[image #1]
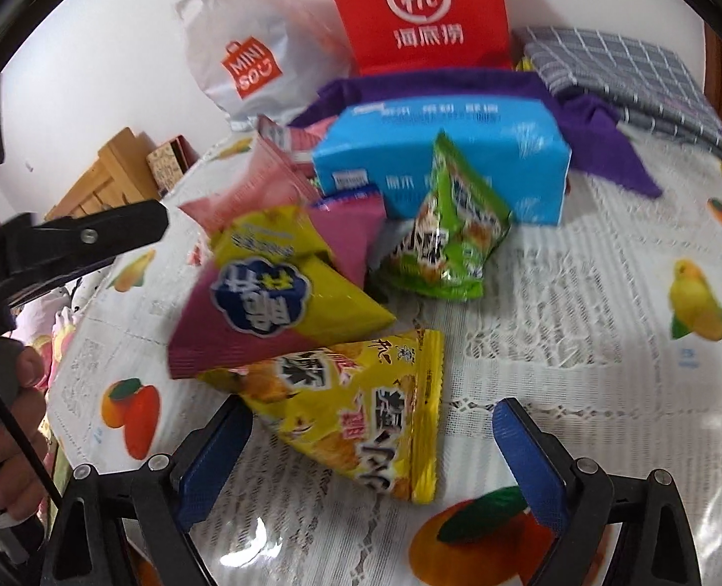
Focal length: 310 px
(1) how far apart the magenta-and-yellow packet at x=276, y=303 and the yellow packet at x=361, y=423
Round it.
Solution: It comes to 2 inches.
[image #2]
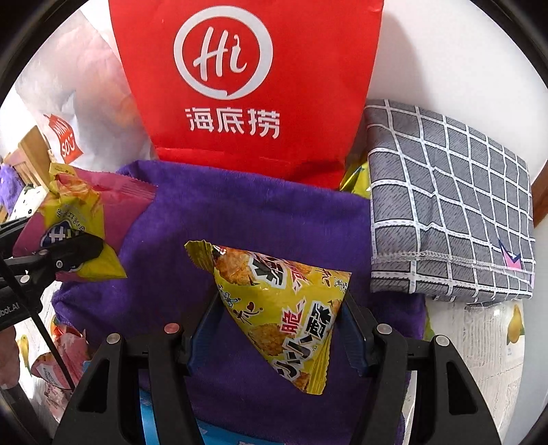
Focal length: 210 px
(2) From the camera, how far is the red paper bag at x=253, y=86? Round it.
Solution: Roughly 5 inches.
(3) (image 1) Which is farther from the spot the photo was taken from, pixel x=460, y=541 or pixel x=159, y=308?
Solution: The more distant is pixel x=159, y=308.
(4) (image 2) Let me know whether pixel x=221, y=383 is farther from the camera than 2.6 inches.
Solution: yes
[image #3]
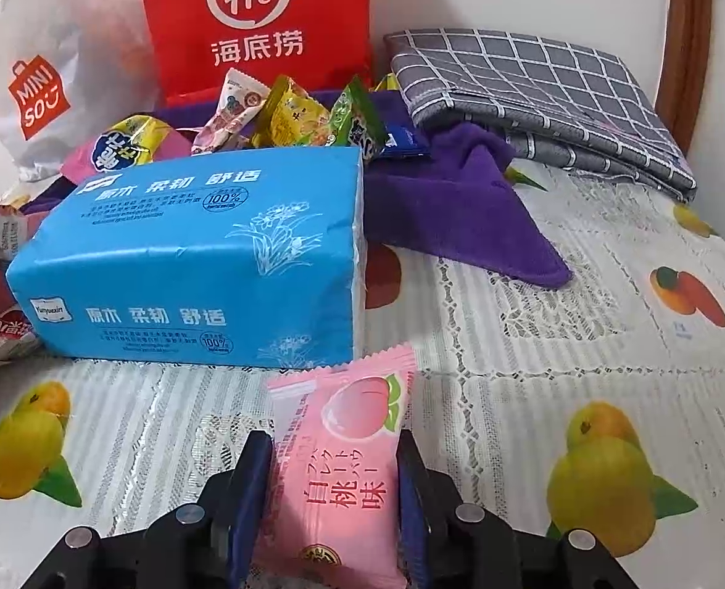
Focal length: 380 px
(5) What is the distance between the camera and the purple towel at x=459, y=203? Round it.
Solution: 7 inches, roughly.
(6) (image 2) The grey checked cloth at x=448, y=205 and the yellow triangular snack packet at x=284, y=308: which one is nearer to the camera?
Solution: The nearer one is the yellow triangular snack packet.
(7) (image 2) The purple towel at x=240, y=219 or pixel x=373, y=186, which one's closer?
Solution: Pixel x=373, y=186 is nearer the lens.
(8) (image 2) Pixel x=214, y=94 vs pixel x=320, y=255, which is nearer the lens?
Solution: The closer one is pixel x=214, y=94.
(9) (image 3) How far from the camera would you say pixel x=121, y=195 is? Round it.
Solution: Somewhere near 5 inches.
